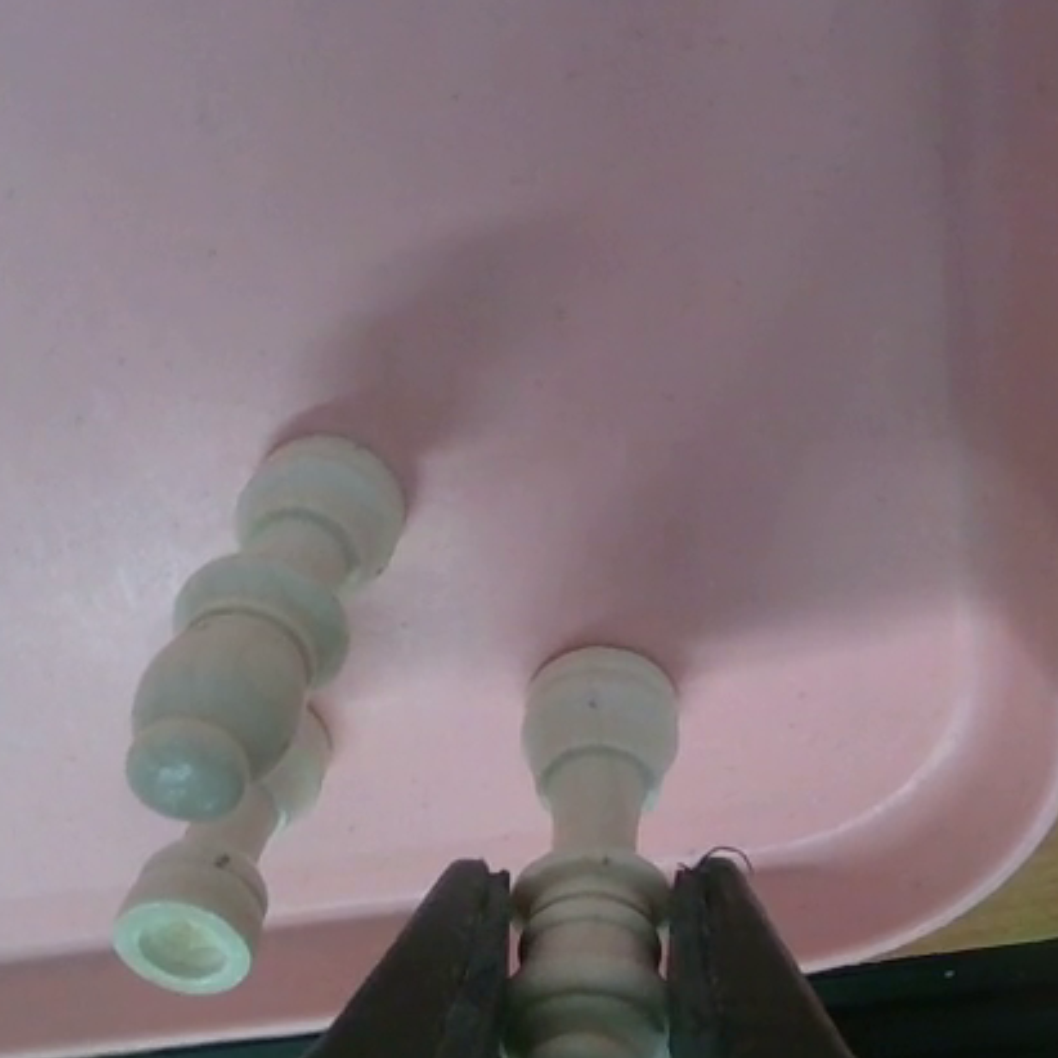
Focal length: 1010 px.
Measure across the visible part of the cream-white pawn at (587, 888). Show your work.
Physical size ≈ 1.3 cm
Edge pixels: (517, 887), (669, 891)
Size in the image = √((669 − 517)² + (891 − 887)²) = 152 px
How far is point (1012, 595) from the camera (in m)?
0.105
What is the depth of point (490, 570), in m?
0.110
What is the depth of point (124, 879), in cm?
13.6
